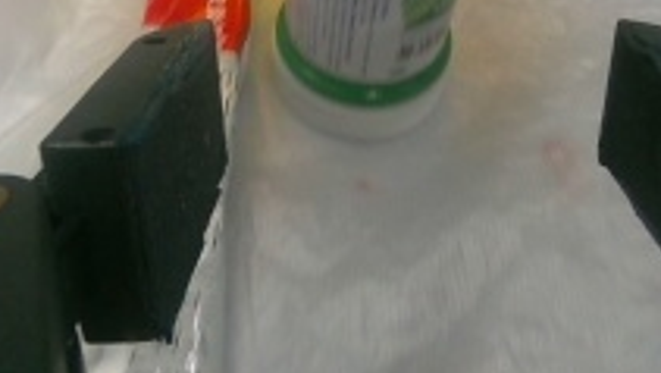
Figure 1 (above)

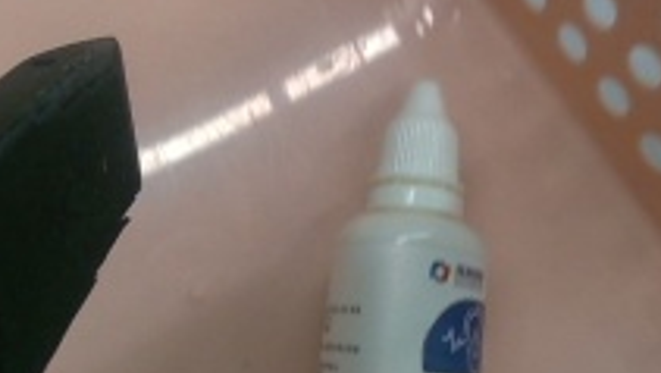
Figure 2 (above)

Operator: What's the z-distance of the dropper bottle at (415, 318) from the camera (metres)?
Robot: about 0.12m
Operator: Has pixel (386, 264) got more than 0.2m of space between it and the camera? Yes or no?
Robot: no
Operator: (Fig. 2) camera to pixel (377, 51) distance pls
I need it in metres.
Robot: about 0.17m
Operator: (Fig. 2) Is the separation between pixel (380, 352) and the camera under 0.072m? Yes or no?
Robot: no
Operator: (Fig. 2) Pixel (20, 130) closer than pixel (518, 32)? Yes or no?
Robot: yes
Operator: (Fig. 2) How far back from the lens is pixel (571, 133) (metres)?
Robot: about 0.16m
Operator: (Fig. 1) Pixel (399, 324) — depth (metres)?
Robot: about 0.13m
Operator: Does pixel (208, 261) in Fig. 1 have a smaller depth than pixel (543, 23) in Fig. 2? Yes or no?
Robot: yes
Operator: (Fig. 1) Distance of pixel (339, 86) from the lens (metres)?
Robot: about 0.14m
